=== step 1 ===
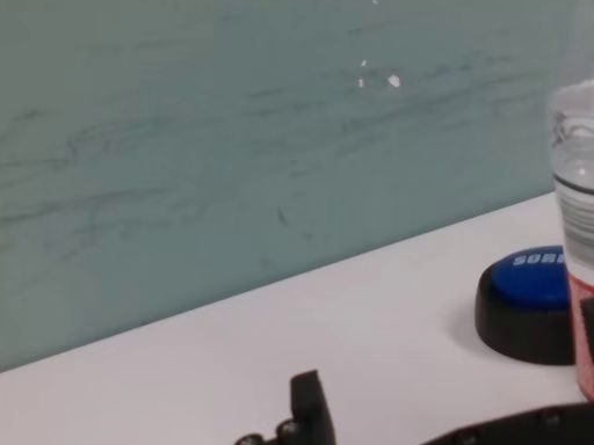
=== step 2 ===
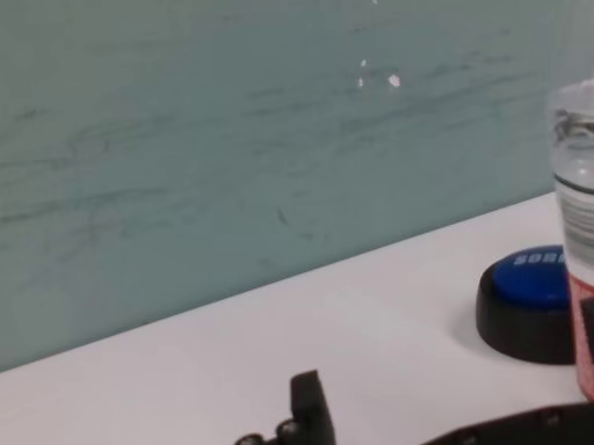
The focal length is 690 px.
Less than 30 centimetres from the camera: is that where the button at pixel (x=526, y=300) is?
no
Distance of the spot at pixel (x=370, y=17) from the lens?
49.4 centimetres, roughly.
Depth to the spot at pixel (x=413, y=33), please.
Approximately 50.7 centimetres.
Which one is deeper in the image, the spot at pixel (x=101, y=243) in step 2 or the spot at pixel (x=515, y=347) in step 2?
I'd go with the spot at pixel (x=101, y=243) in step 2.
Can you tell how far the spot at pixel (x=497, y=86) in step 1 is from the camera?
54.0 centimetres, roughly.
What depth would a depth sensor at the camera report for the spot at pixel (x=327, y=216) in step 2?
The depth is 52.6 centimetres.
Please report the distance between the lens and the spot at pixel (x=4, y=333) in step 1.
Roughly 47.5 centimetres.
